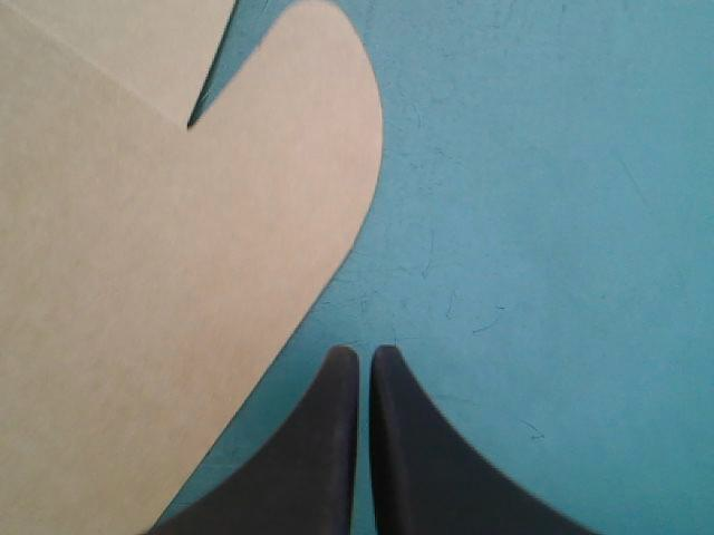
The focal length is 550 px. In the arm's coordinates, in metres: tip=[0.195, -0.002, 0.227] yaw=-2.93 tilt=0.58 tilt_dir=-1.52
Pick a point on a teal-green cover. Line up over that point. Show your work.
Teal-green cover: at (536, 167)
Spot straight below the gripper: (323, 369)
Error right in the image ≈ 0.112 m
Error up in the image ≈ 0.110 m
Image right, in the arm's axes = (cos(yaw), sin(yaw)) = (cos(-2.93), sin(-2.93)) = (-0.978, -0.210)
Image up, in the arm's axes = (-sin(yaw), cos(yaw)) = (0.210, -0.978)
Move = error right × image right + error up × image up = 0.112 × (-0.978, -0.210) + 0.110 × (0.210, -0.978) = (-0.086, -0.131) m
Goal = tip + move = (0.195, -0.002) + (-0.086, -0.131) = (0.109, -0.133) m
Length of the move = √((-0.086)² + (-0.131)²) = 0.157 m
Lined up to begin with (within 0.02 m)? 0.157 ≥ 0.02, so no
